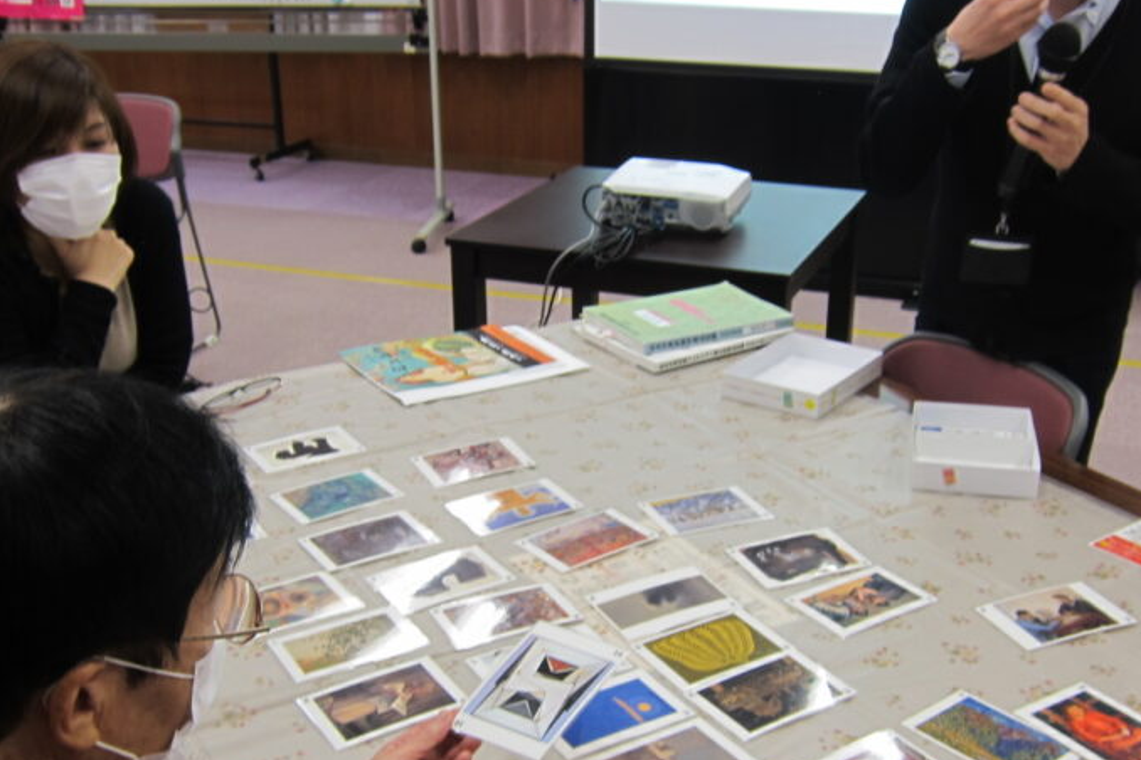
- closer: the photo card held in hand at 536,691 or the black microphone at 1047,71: the photo card held in hand
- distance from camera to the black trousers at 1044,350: 218 cm
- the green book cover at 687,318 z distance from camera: 219 cm
